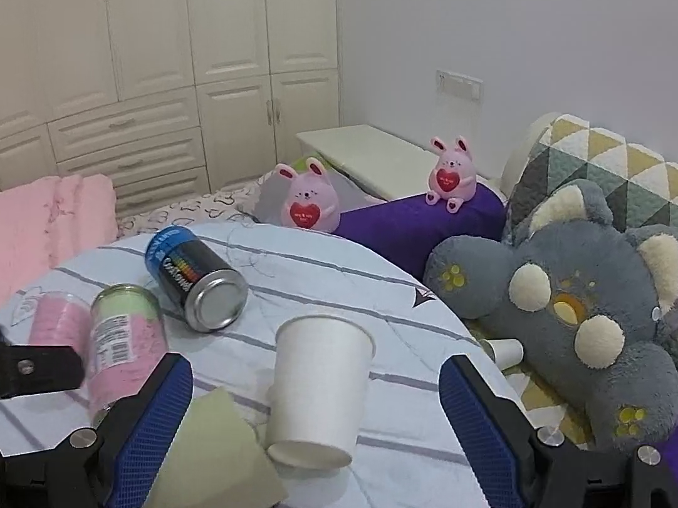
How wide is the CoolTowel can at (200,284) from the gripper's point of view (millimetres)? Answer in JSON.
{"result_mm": 58}
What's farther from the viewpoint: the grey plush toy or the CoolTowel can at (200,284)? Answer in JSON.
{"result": "grey plush toy"}
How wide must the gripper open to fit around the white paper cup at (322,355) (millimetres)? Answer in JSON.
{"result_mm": 57}
